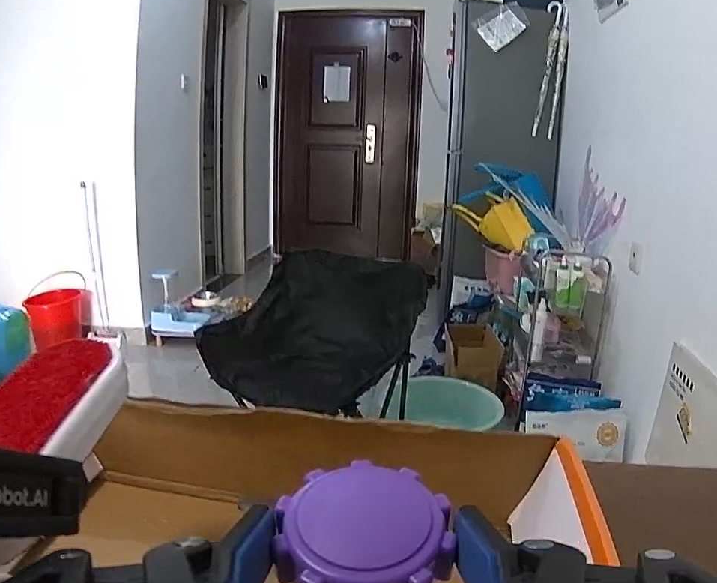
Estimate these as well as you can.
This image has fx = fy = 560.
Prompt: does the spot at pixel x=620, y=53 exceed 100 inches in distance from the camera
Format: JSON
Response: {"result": false}

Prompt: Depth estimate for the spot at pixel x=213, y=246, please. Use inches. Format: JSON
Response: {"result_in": 140.1}

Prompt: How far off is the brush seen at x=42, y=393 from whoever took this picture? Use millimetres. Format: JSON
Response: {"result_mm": 195}

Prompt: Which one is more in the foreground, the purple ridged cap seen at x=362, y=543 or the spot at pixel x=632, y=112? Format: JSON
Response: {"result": "purple ridged cap seen at x=362, y=543"}

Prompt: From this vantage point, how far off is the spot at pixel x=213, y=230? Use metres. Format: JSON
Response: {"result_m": 3.556}

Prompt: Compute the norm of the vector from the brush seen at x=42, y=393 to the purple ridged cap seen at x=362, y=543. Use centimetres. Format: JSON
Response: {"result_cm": 14.8}

